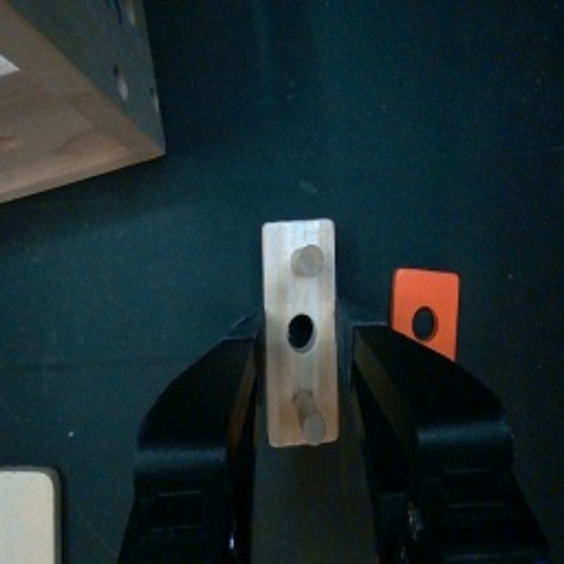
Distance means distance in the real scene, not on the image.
The distance separating the spot at (x=78, y=501) and the spot at (x=76, y=313) is roughly 73 mm.
The spot at (x=157, y=170) appears at a camera distance of 173 mm.
The depth of the spot at (x=179, y=190) is 173 mm.
